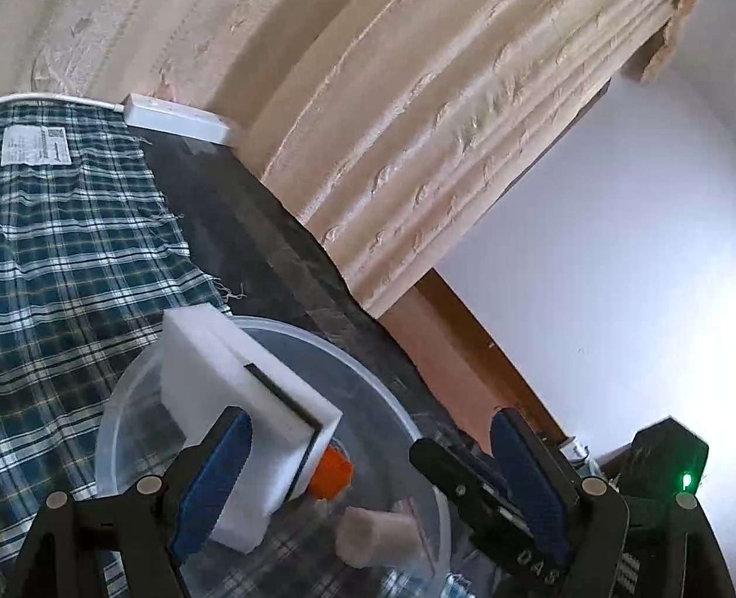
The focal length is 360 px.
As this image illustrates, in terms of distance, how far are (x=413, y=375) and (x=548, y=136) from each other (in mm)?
1230

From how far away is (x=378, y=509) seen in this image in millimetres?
229

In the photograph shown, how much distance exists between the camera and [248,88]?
435mm

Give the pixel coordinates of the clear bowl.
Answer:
[365,430]

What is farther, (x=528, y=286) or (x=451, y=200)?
(x=528, y=286)

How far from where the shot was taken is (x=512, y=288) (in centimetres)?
245.4

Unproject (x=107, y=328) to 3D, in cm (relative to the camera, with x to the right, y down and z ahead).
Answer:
(-16.4, 1.7, 18.2)

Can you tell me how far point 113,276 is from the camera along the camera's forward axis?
20.9 cm

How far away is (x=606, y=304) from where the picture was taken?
2127 mm

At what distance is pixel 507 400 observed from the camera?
2468 mm

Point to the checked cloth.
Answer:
(41, 250)

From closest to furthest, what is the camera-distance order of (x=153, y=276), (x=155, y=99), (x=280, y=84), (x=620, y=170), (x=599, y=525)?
(x=599, y=525), (x=153, y=276), (x=155, y=99), (x=280, y=84), (x=620, y=170)

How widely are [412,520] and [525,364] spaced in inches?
102.59

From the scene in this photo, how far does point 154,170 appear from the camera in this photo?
0.314 meters

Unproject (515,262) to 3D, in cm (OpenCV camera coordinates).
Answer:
(105.2, -27.0, 240.6)

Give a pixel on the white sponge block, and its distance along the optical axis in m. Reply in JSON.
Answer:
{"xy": [211, 373], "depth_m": 0.143}

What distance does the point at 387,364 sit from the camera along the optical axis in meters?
0.362

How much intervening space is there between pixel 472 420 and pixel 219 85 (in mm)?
2054

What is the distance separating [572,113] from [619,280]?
1.482m

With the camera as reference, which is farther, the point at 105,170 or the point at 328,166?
the point at 328,166
